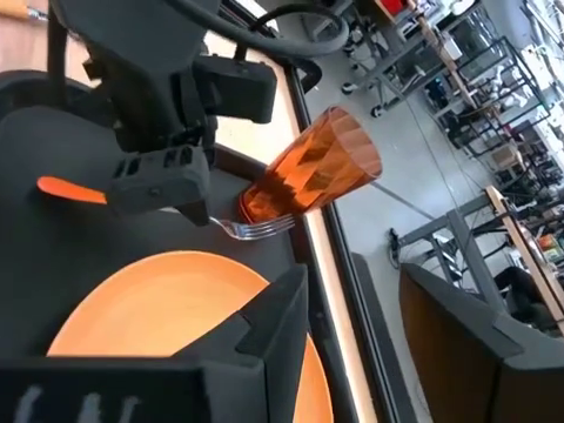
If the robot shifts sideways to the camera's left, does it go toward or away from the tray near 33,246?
toward
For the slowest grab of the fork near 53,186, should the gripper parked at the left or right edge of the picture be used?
right
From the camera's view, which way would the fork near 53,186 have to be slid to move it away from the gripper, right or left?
left
